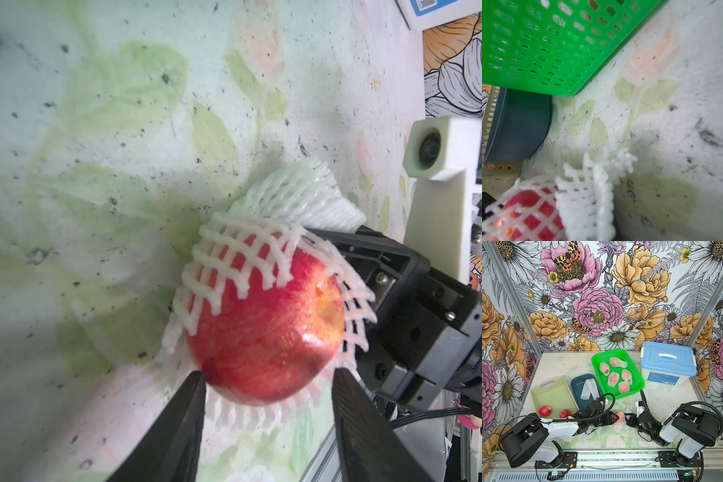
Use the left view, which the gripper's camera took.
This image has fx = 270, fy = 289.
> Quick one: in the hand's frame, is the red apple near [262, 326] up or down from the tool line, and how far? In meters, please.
Up: 0.020 m.
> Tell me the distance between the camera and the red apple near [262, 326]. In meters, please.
Around 0.092 m.
